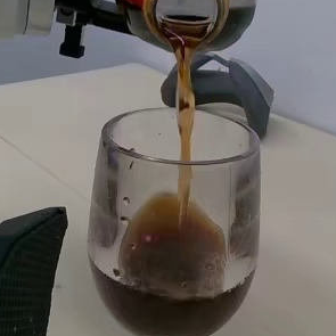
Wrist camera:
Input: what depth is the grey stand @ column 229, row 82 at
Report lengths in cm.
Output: 60 cm
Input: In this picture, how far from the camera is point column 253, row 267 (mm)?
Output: 174 mm
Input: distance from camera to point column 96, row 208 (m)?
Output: 0.17 m
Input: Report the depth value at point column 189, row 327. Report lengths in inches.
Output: 6 in
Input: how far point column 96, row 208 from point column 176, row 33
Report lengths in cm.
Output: 7 cm
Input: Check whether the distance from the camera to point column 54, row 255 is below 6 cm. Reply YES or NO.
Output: NO
